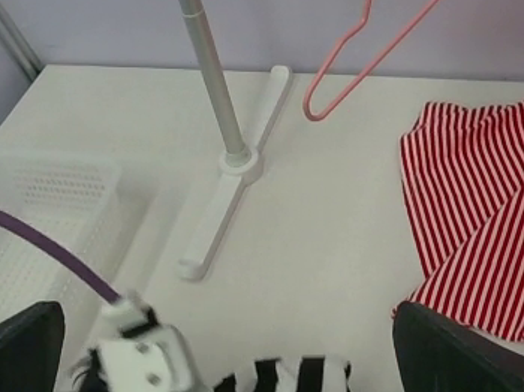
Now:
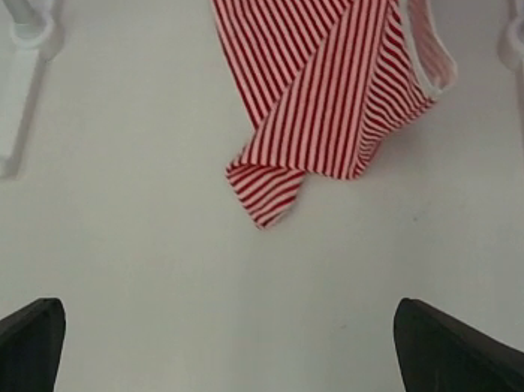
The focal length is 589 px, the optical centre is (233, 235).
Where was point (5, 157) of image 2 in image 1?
[197, 263]
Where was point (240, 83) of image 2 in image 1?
[417, 232]
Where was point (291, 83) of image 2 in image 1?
[466, 240]
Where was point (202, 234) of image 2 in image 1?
[360, 366]
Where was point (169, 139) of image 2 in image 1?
[342, 273]
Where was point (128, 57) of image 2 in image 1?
[316, 194]
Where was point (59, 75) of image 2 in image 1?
[253, 200]
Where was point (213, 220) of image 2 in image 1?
[372, 355]
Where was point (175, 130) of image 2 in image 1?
[349, 266]
